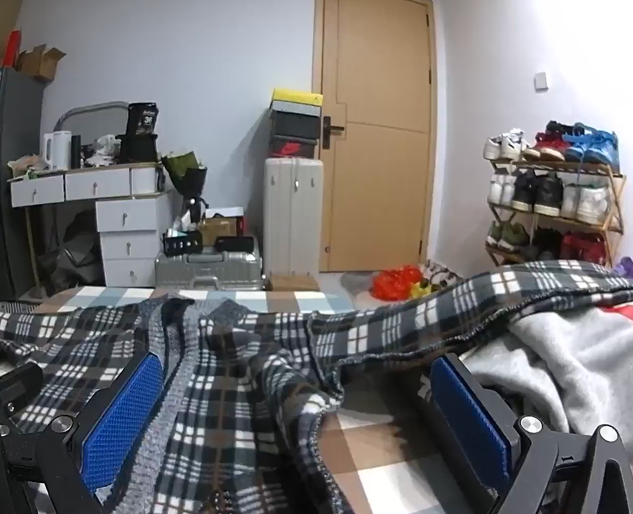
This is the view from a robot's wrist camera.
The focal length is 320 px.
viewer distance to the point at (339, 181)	206 cm
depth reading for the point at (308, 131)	159 cm
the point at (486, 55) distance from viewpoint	154 cm
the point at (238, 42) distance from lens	164 cm
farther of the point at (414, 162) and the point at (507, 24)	the point at (414, 162)
